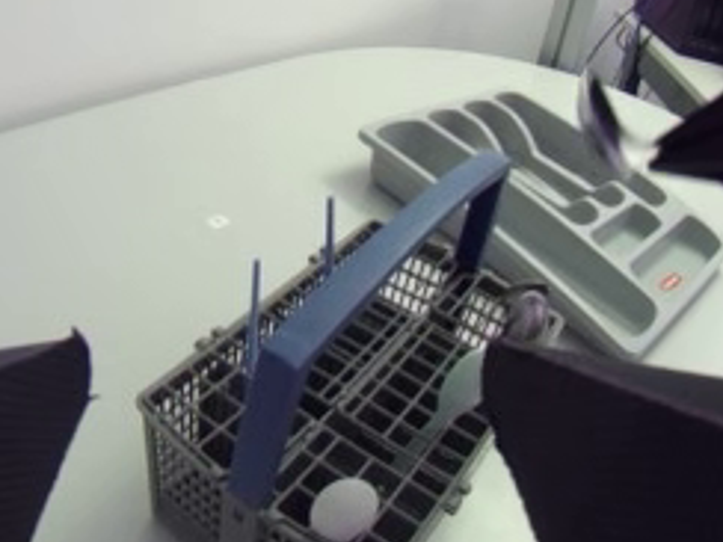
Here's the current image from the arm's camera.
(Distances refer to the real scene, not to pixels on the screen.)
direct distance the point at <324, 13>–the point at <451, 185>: 74.1 cm
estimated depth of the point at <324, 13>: 96.6 cm
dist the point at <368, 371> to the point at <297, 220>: 31.6 cm
